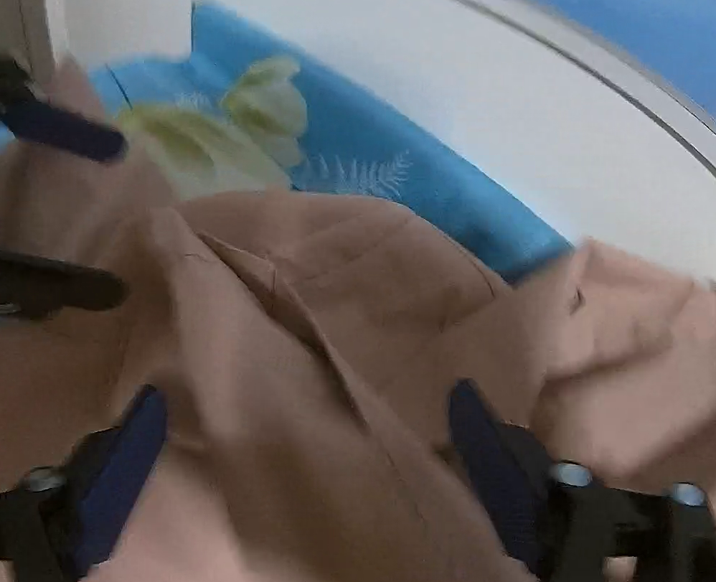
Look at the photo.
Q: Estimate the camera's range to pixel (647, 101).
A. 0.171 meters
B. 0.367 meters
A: A
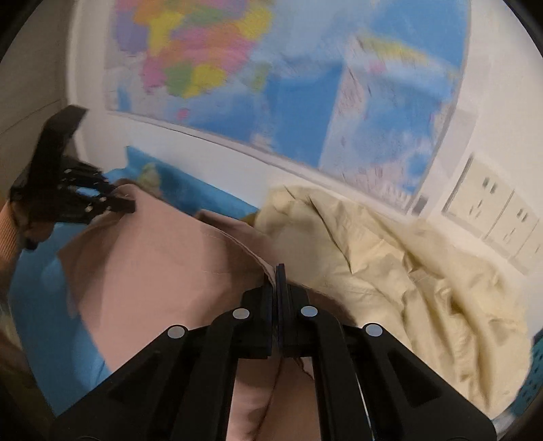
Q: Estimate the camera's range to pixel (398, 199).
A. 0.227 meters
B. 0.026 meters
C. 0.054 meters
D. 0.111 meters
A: A
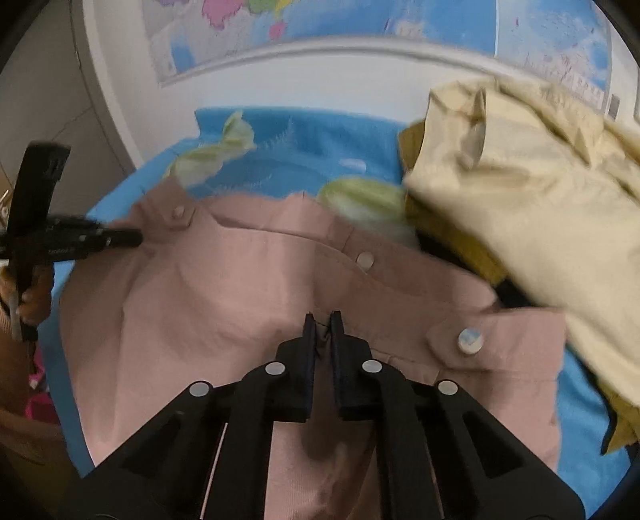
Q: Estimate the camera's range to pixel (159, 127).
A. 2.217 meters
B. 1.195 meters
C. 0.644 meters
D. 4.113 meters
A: C
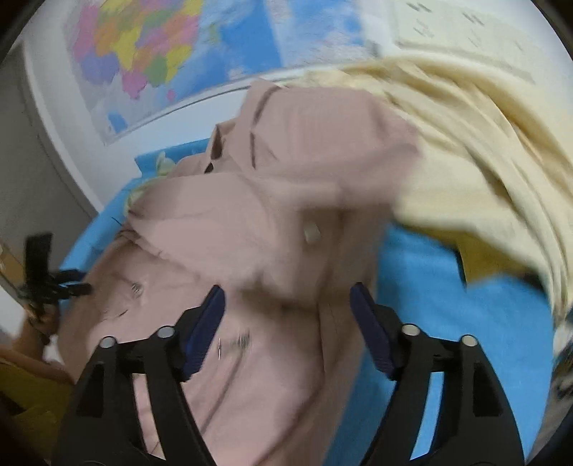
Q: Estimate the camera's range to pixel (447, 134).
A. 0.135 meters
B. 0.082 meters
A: A
